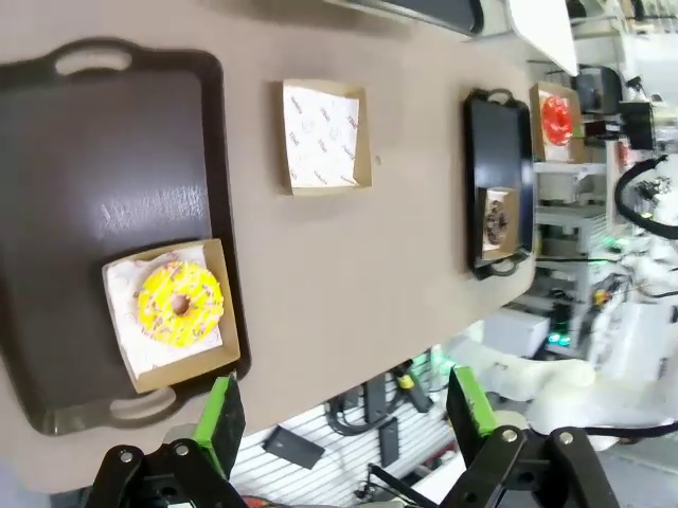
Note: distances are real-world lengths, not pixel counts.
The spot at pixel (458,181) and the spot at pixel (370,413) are 55.1 cm apart.
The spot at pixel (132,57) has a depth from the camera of 31.9 cm.
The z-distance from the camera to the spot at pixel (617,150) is 168.5 cm.
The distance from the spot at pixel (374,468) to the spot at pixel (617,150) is 204.4 cm.
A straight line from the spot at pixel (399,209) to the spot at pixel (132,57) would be 44.5 cm long.
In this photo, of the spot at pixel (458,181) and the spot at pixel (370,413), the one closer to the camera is the spot at pixel (458,181).
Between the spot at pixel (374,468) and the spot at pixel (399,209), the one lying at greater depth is the spot at pixel (374,468).
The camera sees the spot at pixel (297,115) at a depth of 46.8 cm.
